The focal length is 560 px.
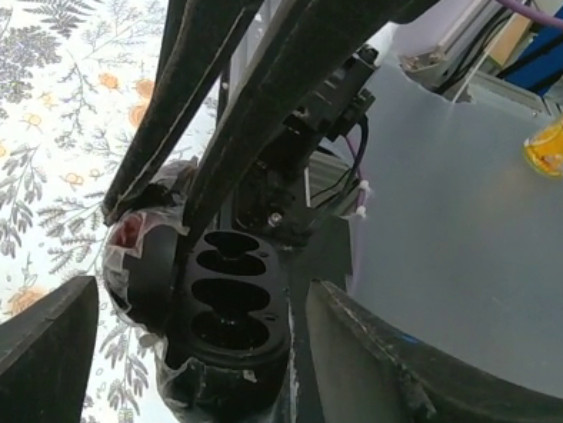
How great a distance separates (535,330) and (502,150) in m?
0.274

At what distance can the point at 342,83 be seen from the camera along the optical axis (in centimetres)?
43.4

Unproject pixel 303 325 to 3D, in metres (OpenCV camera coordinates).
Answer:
(0.017, 0.090, 0.447)

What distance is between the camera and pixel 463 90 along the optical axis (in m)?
0.813

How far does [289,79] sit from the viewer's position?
9.6 cm

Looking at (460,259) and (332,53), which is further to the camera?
(460,259)

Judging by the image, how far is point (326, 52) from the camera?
9.3cm

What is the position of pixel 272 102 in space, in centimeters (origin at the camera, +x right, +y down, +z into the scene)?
(-0.2, -1.9, 9.8)

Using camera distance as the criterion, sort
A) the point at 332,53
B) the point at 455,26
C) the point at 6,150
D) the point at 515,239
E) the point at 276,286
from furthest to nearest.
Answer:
the point at 455,26, the point at 515,239, the point at 6,150, the point at 276,286, the point at 332,53

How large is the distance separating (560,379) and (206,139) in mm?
399

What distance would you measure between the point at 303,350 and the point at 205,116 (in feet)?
0.808

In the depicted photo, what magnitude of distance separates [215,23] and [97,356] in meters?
0.311

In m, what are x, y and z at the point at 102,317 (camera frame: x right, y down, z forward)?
(-0.123, 0.073, 0.371)

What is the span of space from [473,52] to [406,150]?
0.190 m

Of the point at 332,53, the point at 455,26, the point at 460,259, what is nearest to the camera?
the point at 332,53

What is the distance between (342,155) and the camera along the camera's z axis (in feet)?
1.995

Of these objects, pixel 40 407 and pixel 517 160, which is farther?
pixel 517 160

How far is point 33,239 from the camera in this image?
1.253 feet

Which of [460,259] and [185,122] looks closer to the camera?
[185,122]

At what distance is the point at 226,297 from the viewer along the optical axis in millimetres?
116

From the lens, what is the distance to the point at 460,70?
0.777 meters

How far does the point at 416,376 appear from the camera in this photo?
0.287 feet

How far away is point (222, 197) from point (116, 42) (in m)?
0.503
